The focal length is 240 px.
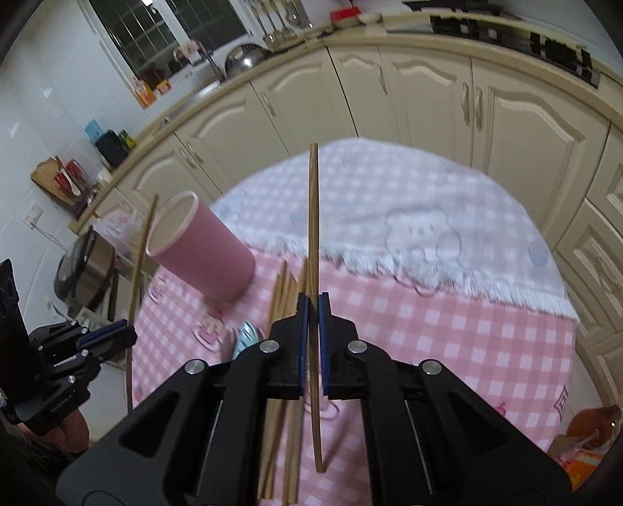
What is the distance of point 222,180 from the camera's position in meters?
1.190

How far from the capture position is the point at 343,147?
0.357 meters

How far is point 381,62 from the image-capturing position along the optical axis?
0.718 m

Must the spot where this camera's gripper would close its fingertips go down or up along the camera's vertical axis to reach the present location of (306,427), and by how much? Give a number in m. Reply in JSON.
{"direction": "down", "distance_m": 0.122}

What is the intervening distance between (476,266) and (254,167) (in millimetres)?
1221

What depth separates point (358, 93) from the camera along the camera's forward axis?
1.024m

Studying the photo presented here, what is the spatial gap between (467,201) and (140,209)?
4.540 ft

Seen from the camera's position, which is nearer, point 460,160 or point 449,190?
point 449,190

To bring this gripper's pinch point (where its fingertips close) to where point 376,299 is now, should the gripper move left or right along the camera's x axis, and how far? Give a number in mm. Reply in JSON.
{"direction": "right", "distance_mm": 55}

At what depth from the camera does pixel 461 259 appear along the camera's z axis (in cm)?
19.0

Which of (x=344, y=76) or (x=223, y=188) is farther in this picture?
(x=223, y=188)

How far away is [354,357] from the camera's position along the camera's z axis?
0.077 metres

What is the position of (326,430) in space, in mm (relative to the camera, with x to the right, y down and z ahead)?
(11, 156, 151)

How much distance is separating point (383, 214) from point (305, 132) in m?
1.126

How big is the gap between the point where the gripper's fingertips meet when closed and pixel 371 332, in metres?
0.088

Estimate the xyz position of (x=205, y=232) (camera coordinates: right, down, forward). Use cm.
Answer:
(-10.3, -0.7, 21.3)

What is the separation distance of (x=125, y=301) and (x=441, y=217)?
1.158m

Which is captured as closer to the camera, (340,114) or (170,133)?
(170,133)

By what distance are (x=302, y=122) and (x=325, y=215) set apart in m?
1.074

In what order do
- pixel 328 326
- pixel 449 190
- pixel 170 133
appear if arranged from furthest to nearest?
pixel 170 133, pixel 449 190, pixel 328 326

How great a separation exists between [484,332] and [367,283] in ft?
0.389

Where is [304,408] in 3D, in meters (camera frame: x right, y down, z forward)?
(-0.008, 0.144, 0.169)

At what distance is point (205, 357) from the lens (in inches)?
9.07

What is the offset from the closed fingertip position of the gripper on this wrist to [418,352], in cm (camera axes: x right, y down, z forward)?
(8.3, 5.4, 3.6)

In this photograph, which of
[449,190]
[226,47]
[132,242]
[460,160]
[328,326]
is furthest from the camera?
[226,47]

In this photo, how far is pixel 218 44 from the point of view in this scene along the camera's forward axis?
114.3 cm

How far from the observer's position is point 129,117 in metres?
1.111
